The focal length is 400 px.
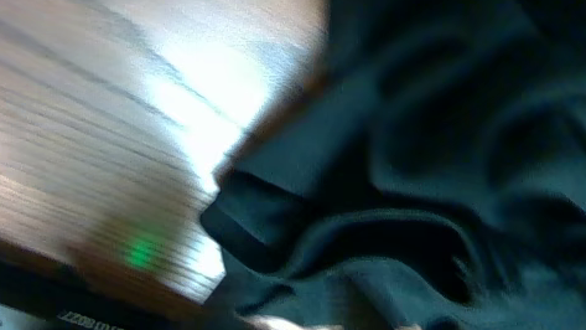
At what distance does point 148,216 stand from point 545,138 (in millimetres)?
193

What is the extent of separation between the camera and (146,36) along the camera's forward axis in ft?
0.558

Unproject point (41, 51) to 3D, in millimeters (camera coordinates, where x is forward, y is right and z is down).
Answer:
(174, -112, -50)

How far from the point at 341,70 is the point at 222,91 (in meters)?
0.054

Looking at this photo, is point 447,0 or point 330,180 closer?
point 447,0

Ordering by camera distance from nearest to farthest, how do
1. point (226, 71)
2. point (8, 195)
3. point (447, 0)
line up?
1. point (447, 0)
2. point (226, 71)
3. point (8, 195)

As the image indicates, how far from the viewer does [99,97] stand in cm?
18.3

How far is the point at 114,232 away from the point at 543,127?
0.216 metres

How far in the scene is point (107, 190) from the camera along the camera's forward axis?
0.207 m

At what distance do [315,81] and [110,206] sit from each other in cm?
12.6

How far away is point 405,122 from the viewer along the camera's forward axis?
17.5 centimetres

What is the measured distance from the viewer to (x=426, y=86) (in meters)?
0.169

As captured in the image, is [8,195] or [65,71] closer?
[65,71]

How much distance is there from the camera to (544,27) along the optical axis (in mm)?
158

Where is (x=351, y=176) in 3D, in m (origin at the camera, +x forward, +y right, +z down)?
(0.186, 0.027, 0.005)

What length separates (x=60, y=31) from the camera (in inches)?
6.68

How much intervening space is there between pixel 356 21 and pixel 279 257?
0.112m

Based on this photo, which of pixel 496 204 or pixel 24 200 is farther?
pixel 24 200

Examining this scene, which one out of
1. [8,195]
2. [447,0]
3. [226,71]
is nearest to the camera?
[447,0]

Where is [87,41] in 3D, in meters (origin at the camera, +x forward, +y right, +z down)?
(0.172, -0.090, -0.054)

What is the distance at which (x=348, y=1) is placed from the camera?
0.528 ft

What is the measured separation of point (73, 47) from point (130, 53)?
2.5 cm

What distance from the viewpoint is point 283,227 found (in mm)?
193
